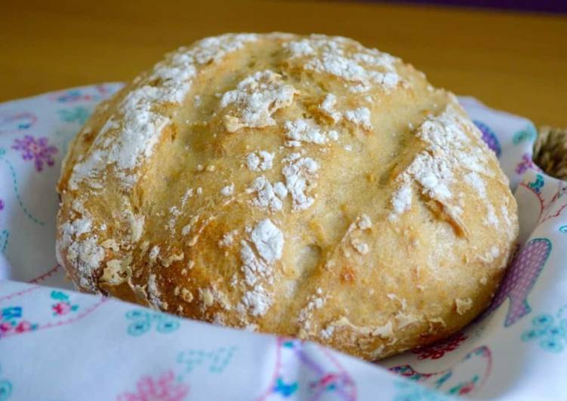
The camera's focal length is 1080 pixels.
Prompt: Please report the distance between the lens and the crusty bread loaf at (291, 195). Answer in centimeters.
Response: 47.9 centimetres.

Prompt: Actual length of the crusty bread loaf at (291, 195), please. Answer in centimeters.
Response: 21.0 centimetres.

